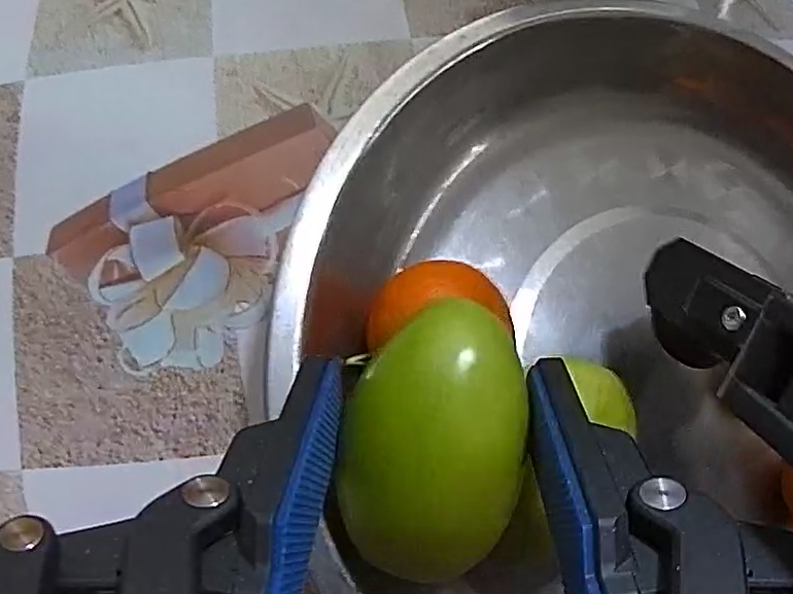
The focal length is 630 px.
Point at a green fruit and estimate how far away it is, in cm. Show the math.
Pixel: (435, 422)
Opposite edges: (341, 427), (523, 451)
Apparent span = √((523 - 341)² + (451 - 427)²) = 184 px
Real span ≈ 3.2 cm
Depth = focal length × real span / apparent span = 630 × 3.2 / 184 = 11.0 cm
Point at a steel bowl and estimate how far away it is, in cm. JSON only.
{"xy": [549, 143], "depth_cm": 19.8}
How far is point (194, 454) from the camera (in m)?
0.146
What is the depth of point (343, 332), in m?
0.148
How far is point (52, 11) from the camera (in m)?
0.191
